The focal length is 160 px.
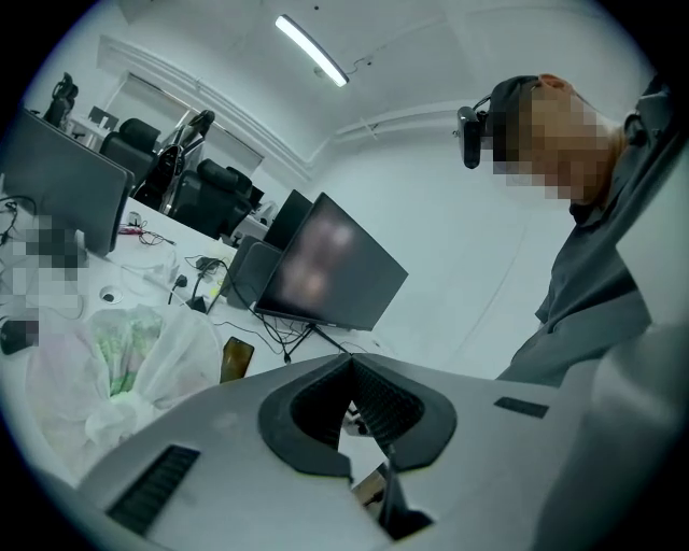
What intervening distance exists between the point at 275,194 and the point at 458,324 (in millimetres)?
3540

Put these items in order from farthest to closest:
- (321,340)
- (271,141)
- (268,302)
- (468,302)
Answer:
1. (271,141)
2. (468,302)
3. (321,340)
4. (268,302)

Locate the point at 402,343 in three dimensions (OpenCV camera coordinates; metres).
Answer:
(0.374, 0.471, 1.020)

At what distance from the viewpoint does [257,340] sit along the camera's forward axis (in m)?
0.447

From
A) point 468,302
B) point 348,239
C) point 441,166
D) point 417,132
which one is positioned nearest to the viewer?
point 348,239

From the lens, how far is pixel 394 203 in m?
1.526

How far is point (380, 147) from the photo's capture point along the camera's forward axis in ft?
6.865

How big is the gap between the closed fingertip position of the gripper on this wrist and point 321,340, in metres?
0.603

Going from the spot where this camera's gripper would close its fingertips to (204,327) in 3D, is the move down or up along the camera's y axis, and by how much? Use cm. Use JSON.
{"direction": "down", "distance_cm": 4.4}

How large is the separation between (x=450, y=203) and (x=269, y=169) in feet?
10.423

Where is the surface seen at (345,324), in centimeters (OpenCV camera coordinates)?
(-0.7, 21.2, 66.6)

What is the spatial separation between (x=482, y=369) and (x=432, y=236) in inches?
38.18

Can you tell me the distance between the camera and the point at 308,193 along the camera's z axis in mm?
2942

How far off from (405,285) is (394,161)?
1.632 m

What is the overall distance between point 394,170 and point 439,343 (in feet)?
6.108

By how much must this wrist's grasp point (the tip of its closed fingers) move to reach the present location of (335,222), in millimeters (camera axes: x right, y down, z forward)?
(-39, -196, 321)

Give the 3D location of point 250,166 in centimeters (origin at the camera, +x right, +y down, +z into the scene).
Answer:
(-187.3, -210.4, 254.9)

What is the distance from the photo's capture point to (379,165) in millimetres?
1930

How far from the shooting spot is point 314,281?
1.573ft

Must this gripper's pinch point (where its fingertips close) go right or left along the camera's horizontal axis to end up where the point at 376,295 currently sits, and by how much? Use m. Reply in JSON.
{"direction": "right", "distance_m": 0.122}

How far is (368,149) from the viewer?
2277 mm

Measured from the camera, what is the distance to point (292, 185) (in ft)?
9.909

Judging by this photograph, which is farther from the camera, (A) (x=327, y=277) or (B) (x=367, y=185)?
(B) (x=367, y=185)

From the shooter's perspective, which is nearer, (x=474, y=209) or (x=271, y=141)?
(x=474, y=209)

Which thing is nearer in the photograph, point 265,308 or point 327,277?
point 265,308

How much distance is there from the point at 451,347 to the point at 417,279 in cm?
51.2

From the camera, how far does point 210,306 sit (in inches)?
15.91
